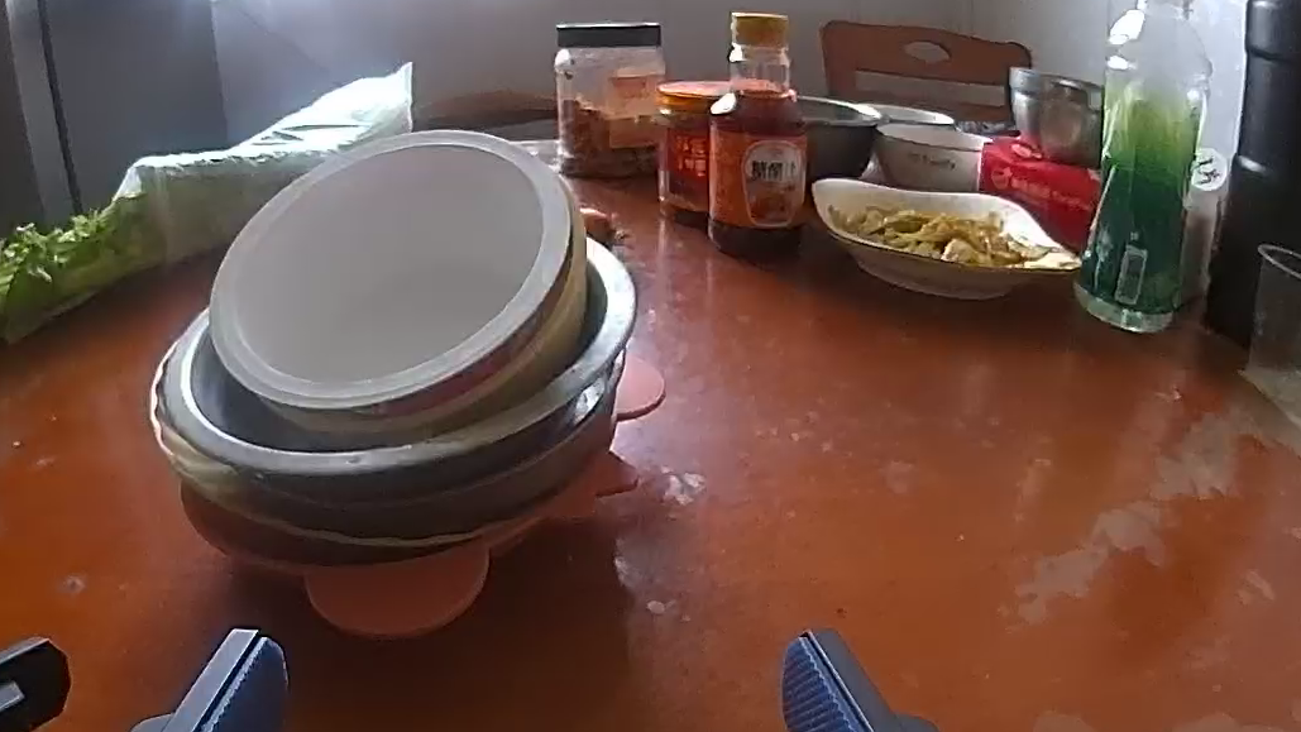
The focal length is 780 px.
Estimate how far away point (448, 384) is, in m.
0.186
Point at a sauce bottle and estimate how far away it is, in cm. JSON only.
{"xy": [755, 123], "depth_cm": 42.8}
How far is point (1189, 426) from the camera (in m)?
0.281
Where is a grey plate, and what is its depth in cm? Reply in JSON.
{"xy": [214, 414], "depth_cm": 21.0}
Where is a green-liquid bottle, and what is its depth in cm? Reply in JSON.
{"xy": [1156, 76], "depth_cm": 30.0}
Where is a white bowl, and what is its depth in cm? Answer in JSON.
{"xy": [411, 264], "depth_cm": 24.9}
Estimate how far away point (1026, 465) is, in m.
0.268
